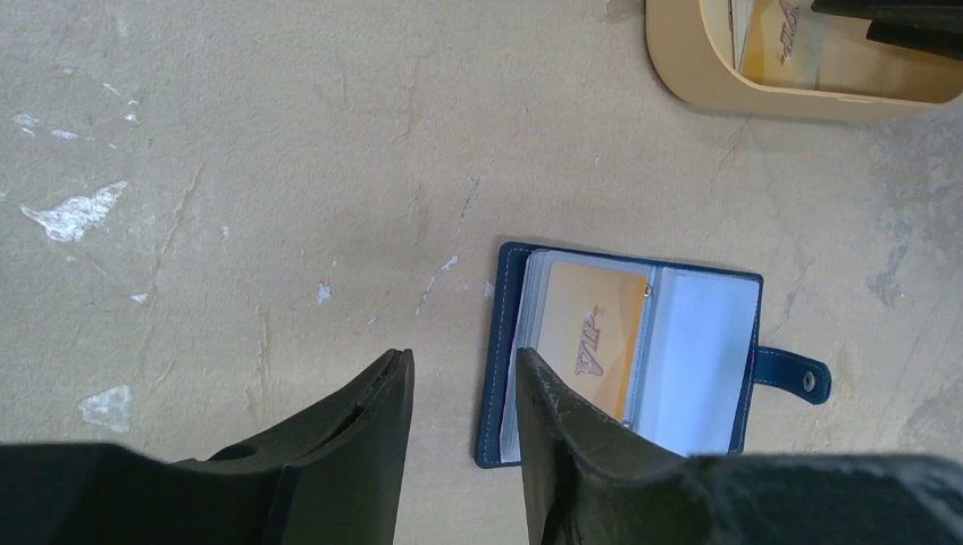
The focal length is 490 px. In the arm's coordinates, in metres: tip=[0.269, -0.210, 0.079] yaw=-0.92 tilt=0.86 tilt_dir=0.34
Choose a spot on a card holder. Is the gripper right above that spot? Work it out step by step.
Card holder: pixel (773, 368)
Where the gripper would land: (418, 330)
Error right in the image ≈ 0.197 m
Error up in the image ≈ -0.029 m
Image right, in the arm's axes = (cos(yaw), sin(yaw)) = (cos(-0.92), sin(-0.92)) = (0.606, -0.796)
Image up, in the arm's axes = (-sin(yaw), cos(yaw)) = (0.796, 0.606)
Move = error right × image right + error up × image up = 0.197 × (0.606, -0.796) + (-0.029) × (0.796, 0.606) = (0.096, -0.174) m
Goal = tip + move = (0.269, -0.210) + (0.096, -0.174) = (0.365, -0.384) m
Distance to move = √(0.096² + (-0.174)²) = 0.199 m
Lined up (within 0.02 m)? 0.199 ≥ 0.02, so no
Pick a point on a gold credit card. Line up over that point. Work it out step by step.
Gold credit card: pixel (593, 295)
Where the gripper would land: (418, 330)
Error right in the image ≈ 0.079 m
Error up in the image ≈ 0.014 m
Image right, in the arm's axes = (cos(yaw), sin(yaw)) = (cos(-0.92), sin(-0.92)) = (0.606, -0.796)
Image up, in the arm's axes = (-sin(yaw), cos(yaw)) = (0.796, 0.606)
Move = error right × image right + error up × image up = 0.079 × (0.606, -0.796) + 0.014 × (0.796, 0.606) = (0.059, -0.054) m
Goal = tip + move = (0.269, -0.210) + (0.059, -0.054) = (0.328, -0.264) m
Distance to move = √(0.059² + (-0.054)²) = 0.080 m
Lined up before moving (within 0.02 m)? 0.080 ≥ 0.02, so no
